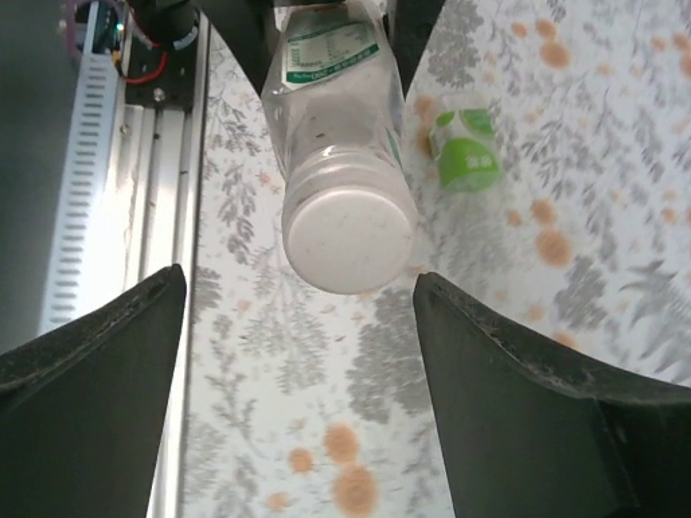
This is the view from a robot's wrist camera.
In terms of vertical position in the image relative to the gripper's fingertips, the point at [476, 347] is further down.
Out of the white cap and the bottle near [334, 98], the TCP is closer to the white cap.
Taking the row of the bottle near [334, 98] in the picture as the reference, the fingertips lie below it.
